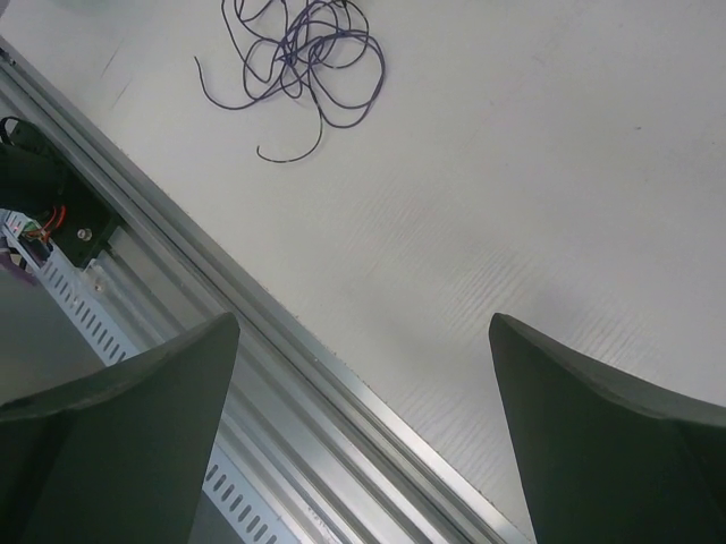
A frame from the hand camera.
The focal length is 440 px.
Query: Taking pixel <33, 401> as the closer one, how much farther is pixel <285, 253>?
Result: 294 mm
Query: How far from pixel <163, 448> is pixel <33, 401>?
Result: 29 mm
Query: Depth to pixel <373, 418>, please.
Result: 333 mm
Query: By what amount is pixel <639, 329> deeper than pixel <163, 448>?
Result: 182 mm
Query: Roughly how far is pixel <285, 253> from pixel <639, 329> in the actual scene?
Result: 264 mm
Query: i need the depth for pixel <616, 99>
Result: 299 mm
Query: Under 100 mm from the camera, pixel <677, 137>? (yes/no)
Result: no
